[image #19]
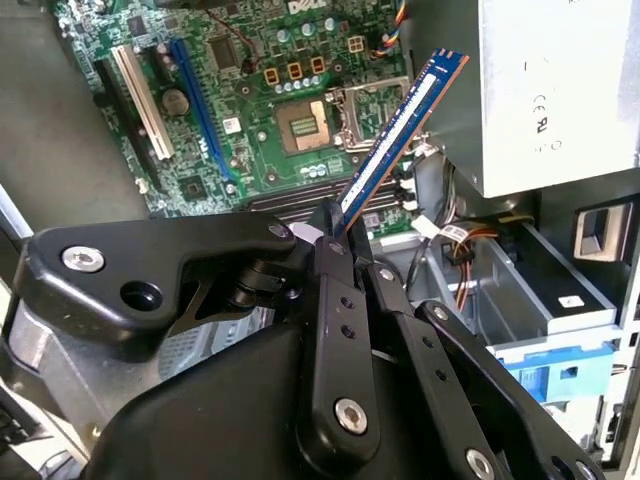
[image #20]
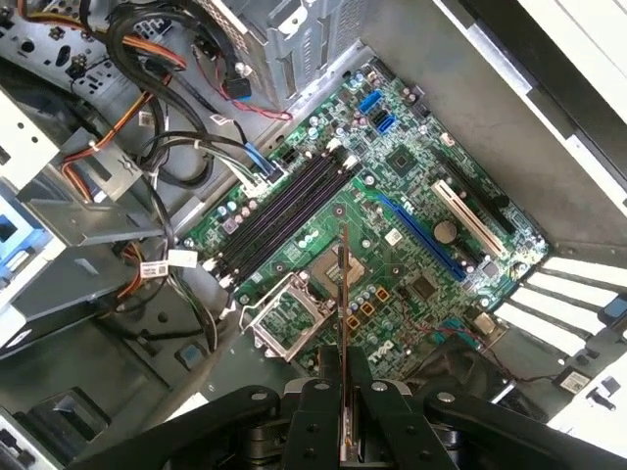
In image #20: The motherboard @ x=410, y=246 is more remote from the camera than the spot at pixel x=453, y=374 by 0.08 m.
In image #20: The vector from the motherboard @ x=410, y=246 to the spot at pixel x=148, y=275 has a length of 0.23 m.
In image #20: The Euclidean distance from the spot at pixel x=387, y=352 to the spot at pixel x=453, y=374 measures 0.10 m.
